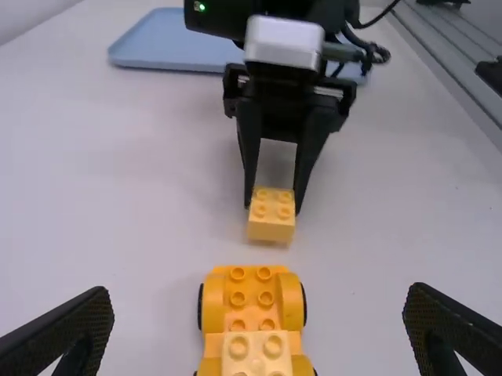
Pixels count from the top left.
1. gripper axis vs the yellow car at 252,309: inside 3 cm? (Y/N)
N
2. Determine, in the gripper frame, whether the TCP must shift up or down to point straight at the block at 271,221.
down
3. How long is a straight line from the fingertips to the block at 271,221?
11.8 cm
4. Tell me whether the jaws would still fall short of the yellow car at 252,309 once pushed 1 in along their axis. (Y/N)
Y
